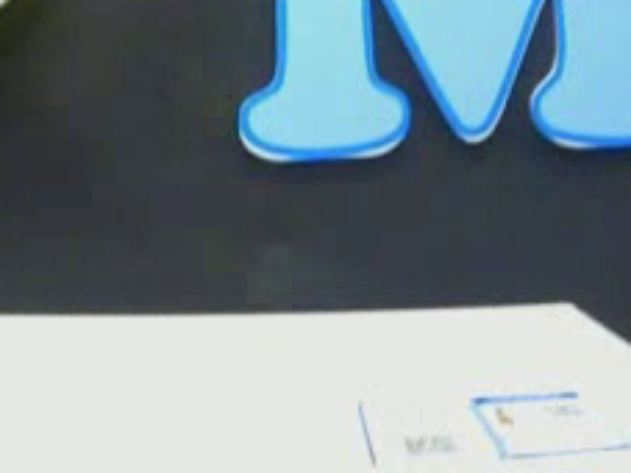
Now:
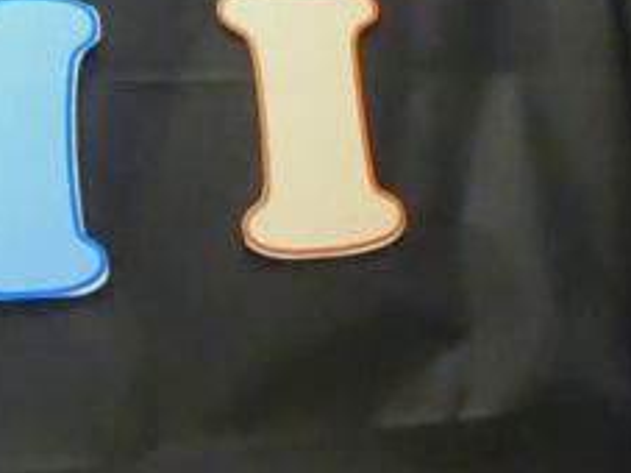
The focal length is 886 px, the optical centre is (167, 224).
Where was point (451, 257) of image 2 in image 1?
out of view
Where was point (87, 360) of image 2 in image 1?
out of view
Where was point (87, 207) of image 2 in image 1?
out of view
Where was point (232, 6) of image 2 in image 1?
out of view
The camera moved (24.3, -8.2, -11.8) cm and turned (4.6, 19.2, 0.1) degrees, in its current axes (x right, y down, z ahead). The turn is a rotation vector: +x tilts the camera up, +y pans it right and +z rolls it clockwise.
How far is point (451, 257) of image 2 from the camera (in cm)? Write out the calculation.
In image 1: out of view, so can't triangulate
Depth by eye: about 83.2 cm
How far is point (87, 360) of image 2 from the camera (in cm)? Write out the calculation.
In image 1: out of view, so can't triangulate
Depth by eye: about 75.1 cm
